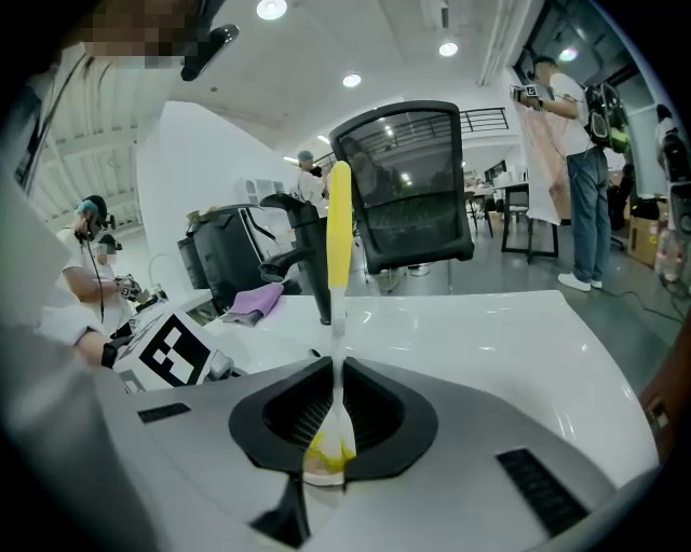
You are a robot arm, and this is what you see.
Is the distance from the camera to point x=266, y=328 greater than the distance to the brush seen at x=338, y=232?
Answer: yes
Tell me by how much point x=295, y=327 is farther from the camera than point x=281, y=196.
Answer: 11.2cm
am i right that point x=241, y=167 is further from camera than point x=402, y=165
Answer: yes
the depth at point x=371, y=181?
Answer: 58.3cm
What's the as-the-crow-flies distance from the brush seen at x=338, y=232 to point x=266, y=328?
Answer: 28.1cm
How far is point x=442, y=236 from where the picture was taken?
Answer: 59.6cm
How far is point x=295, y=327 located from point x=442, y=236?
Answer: 63.2cm
